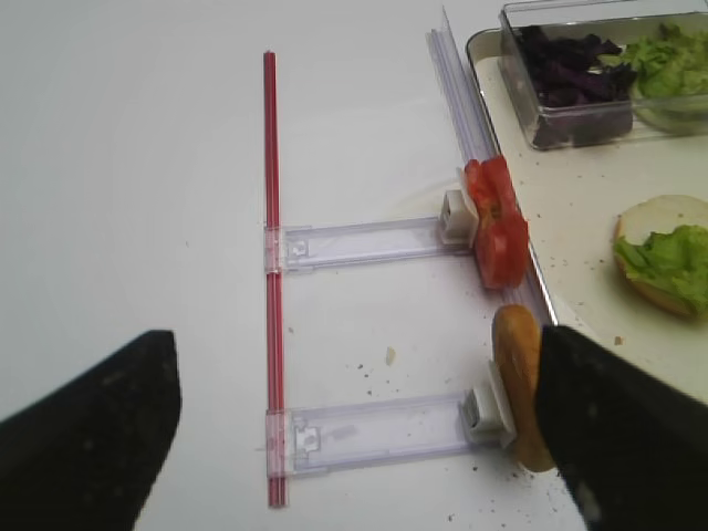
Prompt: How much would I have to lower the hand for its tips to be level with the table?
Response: 9.1 in

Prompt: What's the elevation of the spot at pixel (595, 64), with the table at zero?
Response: 0.7 in

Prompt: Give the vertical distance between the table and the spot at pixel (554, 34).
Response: 1.0 in

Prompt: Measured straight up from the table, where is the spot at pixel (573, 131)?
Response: 0.7 in

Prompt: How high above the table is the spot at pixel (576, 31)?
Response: 1.0 in

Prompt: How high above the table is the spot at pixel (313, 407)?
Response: 0.0 in

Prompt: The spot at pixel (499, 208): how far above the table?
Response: 2.2 in

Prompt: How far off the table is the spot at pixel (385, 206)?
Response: 0.0 in

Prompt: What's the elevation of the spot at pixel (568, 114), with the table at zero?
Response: 1.6 in

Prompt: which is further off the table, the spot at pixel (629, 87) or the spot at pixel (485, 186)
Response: the spot at pixel (485, 186)

